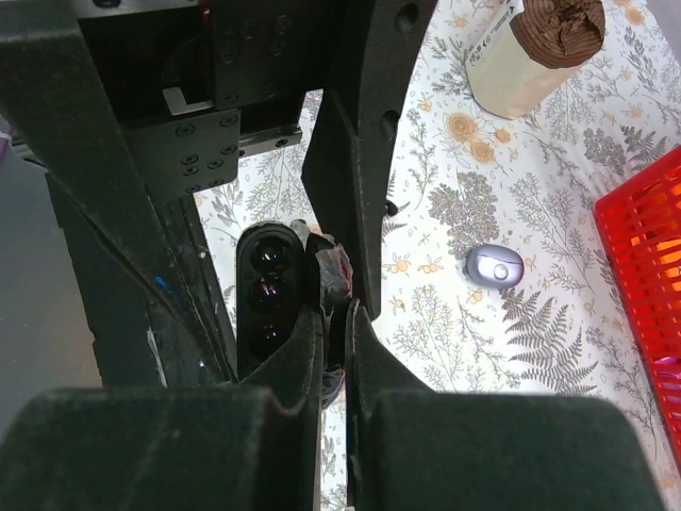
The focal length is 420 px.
1. Guess how far point (73,314) is from the lens. (Unit: inches) Just the number.
16.3
2. For the log: distance between point (75,175) and point (233,138) in inches? Just the number.
2.5
3. What's the z-distance of point (78,228) from the camera in inches? Just the number.
17.0
4. For point (431,297) and point (184,51), which is farther from the camera?
point (431,297)
5. Point (223,210) is less than 40 in from camera, true?
yes
6. Which of the two, point (233,138) or point (75,175), is further from the camera?
point (233,138)
